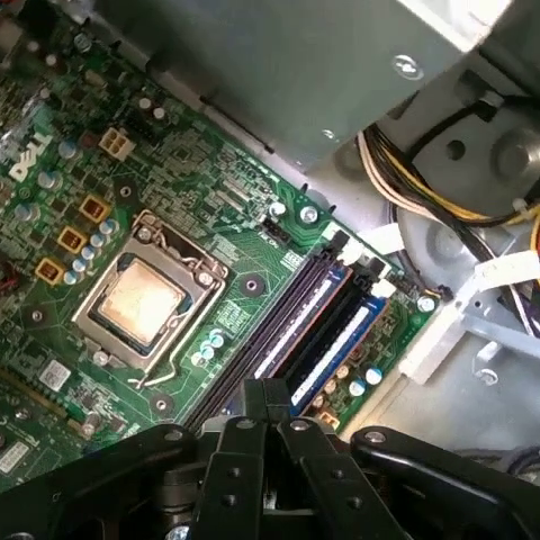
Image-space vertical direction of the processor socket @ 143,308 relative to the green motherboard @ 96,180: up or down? down
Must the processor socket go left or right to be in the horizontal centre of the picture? right
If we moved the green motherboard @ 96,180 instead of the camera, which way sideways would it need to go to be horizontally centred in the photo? right
